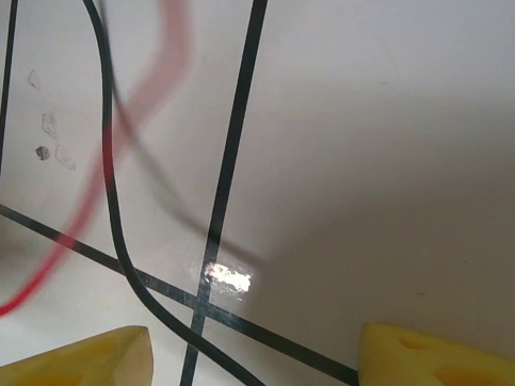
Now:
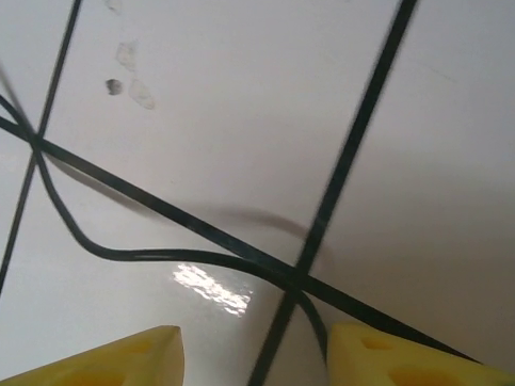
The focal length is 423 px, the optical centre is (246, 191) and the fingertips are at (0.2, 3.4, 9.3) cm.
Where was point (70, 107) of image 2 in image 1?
[14, 173]
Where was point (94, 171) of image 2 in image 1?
[40, 228]
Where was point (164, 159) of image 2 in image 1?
[91, 213]
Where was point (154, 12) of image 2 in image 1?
[64, 85]
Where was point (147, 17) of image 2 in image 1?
[60, 90]
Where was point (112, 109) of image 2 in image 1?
[44, 172]
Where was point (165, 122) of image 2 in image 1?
[85, 180]
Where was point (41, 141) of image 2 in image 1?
out of view
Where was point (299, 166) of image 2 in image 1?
[190, 210]
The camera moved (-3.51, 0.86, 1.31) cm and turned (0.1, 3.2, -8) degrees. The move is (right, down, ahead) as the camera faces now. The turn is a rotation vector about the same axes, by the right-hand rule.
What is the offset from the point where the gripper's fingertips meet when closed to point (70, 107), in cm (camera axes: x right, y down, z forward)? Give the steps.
Match in image 1: (14, 173)
Lens distortion: small
With the camera's turn undone = (14, 173) rotated by (-0.1, -3.2, 8) degrees = (-13, 138)
Shift in x = -13 - 70 = -83 px
Pixels from centre = -13 - 246 = -259 px
Depth = (focal length × move right - pixels from centre × move ahead) / shift = (423 × (-3.51) - (-259) × 1.31) / (-83) = (-1484.73 - (-339.29)) / (-83) = -1145.44 / (-83) = 13.8 cm
Right of the camera = (x - centre x) × depth / focal length = (70 - 246) × 13.8 / 423 = -5.7 cm
Down from the camera = (y - centre y) × depth / focal length = (107 - 191) × 13.8 / 423 = -2.7 cm
From the fingertips = (right, down, depth) - fingertips = (-5.7, -2.7, 13.8) - (0.2, 3.4, 9.3) = (-5.9, -6.1, 4.5) cm
Between the fingers? no
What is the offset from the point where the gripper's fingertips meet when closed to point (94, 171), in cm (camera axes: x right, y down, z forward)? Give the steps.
Match in image 1: (40, 228)
Lens distortion: small
With the camera's turn undone = (40, 228) rotated by (-0.1, -3.2, 8) degrees = (7, 198)
Shift in x = 7 - 94 = -87 px
Pixels from centre = 7 - 246 = -239 px
Depth = (focal length × move right - pixels from centre × move ahead) / shift = (423 × (-3.51) - (-239) × 1.31) / (-87) = (-1484.73 - (-313.09)) / (-87) = -1171.64 / (-87) = 13.5 cm
Right of the camera = (x - centre x) × depth / focal length = (94 - 246) × 13.5 / 423 = -4.9 cm
Down from the camera = (y - centre y) × depth / focal length = (171 - 191) × 13.5 / 423 = -0.6 cm
From the fingertips = (right, down, depth) - fingertips = (-4.9, -0.6, 13.5) - (0.2, 3.4, 9.3) = (-5.1, -4.0, 4.2) cm
Between the fingers? no
